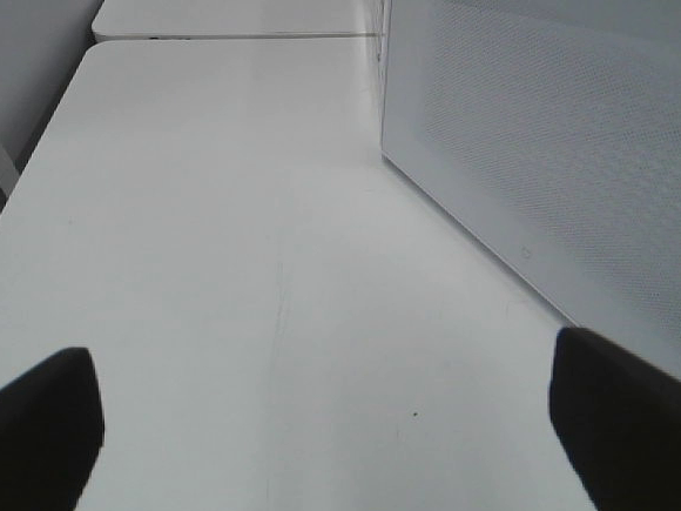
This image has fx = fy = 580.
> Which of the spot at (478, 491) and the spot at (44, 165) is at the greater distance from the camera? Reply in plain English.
Of the spot at (478, 491) and the spot at (44, 165), the one with the larger depth is the spot at (44, 165).
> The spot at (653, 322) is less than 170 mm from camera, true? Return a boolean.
False
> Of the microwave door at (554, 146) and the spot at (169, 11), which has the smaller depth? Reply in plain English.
Between the microwave door at (554, 146) and the spot at (169, 11), the one more in the foreground is the microwave door at (554, 146).
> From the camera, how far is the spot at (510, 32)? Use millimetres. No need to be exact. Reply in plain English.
The distance between the lens and the spot at (510, 32) is 352 mm.
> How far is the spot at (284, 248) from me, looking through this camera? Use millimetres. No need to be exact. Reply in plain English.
From the viewpoint of this photo, the spot at (284, 248) is 484 mm away.
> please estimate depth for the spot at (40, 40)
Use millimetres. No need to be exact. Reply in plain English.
The spot at (40, 40) has a depth from the camera of 638 mm.
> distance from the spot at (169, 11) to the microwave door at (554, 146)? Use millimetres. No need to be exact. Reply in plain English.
The segment joining the spot at (169, 11) and the microwave door at (554, 146) has a length of 596 mm.
